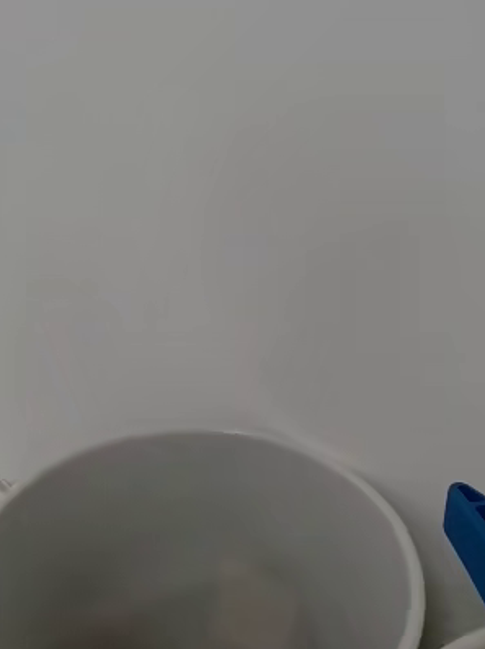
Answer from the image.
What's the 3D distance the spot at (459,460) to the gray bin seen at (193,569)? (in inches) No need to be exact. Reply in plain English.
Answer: The spot at (459,460) and the gray bin seen at (193,569) sit about 7 inches from each other.
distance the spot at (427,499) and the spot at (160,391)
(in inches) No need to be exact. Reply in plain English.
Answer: The estimated distance from the spot at (160,391) to the spot at (427,499) is 8 inches.
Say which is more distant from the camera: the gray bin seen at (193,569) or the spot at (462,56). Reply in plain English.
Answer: In this photo, of the gray bin seen at (193,569) and the spot at (462,56), the more distant one is the gray bin seen at (193,569).
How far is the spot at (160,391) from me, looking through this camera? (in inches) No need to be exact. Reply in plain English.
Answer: The spot at (160,391) sits 18 inches from the camera.
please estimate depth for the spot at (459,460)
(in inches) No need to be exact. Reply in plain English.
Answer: The spot at (459,460) sits 12 inches from the camera.
